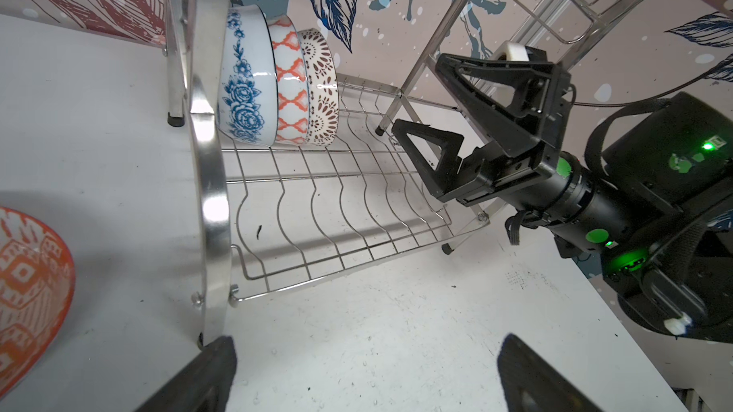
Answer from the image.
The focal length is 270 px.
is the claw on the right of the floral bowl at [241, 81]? Yes.
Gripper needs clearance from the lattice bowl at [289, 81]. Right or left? right
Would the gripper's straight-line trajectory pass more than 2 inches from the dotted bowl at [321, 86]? Yes.
